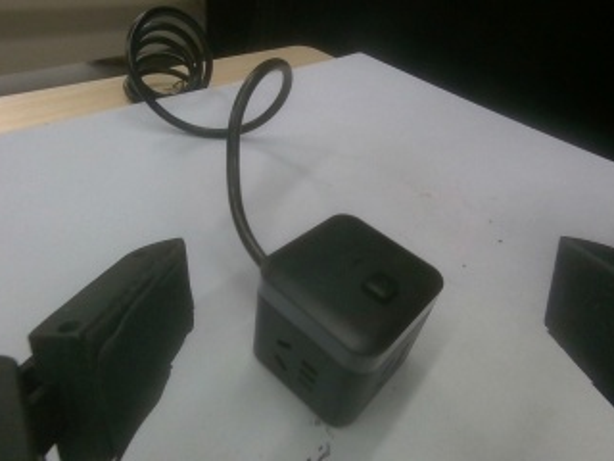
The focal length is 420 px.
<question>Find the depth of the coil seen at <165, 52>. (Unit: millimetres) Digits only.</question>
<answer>417</answer>
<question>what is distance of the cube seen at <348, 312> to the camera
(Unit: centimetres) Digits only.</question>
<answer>15.0</answer>
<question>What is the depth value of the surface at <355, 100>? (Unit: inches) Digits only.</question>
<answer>17.2</answer>
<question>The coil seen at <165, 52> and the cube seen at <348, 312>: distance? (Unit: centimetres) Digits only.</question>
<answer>37.0</answer>
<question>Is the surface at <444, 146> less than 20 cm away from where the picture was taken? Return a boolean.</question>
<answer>false</answer>
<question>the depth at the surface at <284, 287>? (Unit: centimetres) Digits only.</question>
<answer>15.6</answer>
